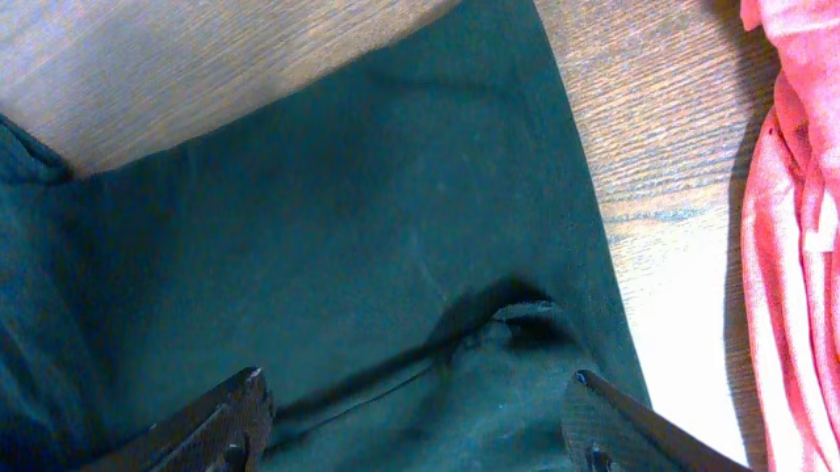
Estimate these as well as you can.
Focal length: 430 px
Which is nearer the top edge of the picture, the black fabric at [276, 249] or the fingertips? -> the black fabric at [276, 249]
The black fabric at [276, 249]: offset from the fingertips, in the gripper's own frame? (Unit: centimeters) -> 9.0 centimeters to the left; 5.0 centimeters down; 17.0 centimeters forward
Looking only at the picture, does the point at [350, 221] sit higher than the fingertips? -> yes
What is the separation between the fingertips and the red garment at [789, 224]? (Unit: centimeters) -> 19.1 centimeters
